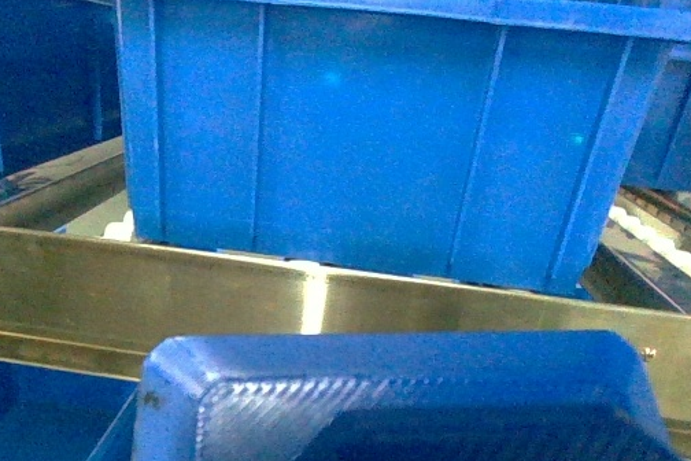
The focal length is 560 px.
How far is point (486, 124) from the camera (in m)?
0.320
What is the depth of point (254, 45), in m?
0.319
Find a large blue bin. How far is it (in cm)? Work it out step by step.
Pixel: (350, 124)
Edge pixels: (124, 107), (629, 152)
Size in the image = √((629 − 124)² + (152 − 107)²) = 507 px
True size ≈ 30.5 cm
Distance from the camera = focal length × true size ÷ size in the image = 560 × 30.5 ÷ 507 = 33.7 cm
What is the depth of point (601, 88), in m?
0.304
